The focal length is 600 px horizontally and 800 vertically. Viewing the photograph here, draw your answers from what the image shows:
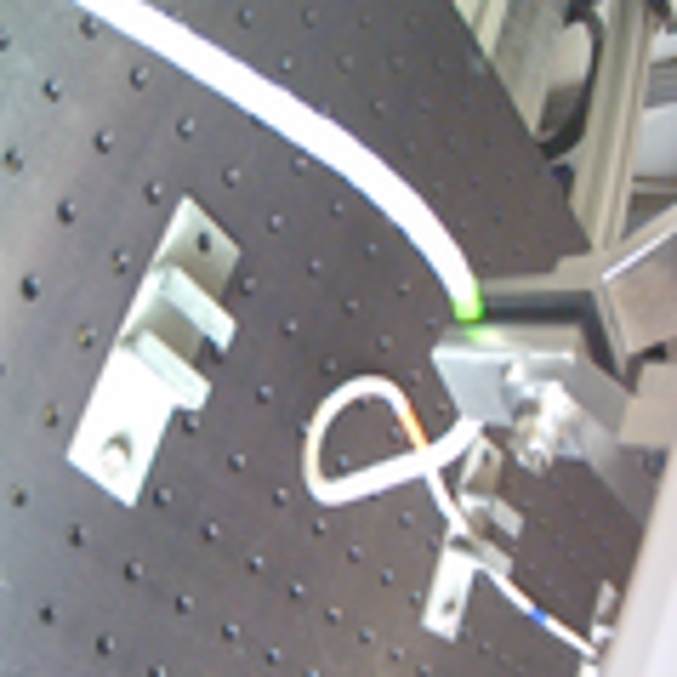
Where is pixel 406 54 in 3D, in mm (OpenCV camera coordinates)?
(37, -116, 308)

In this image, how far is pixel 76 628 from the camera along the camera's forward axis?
201 millimetres

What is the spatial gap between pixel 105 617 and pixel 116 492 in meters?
0.038

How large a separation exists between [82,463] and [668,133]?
1.088m

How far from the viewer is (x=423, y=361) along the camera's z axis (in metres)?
0.313

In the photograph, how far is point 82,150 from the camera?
0.675ft

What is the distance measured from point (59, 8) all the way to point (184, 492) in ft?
0.493

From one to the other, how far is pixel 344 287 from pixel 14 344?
0.489 ft

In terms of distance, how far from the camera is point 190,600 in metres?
0.231

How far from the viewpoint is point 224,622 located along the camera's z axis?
0.789ft

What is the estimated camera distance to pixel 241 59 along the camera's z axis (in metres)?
0.248

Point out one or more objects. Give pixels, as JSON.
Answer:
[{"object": "cable", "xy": [292, 133]}]

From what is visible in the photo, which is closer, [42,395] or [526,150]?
[42,395]

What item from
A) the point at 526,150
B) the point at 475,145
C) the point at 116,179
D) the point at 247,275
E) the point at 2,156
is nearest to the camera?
the point at 2,156

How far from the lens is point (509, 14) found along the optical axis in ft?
1.993

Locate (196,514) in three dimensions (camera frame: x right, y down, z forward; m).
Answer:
(-0.058, 0.054, 0.233)

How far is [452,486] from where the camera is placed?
1.071 ft

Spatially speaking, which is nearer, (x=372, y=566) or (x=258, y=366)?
(x=258, y=366)
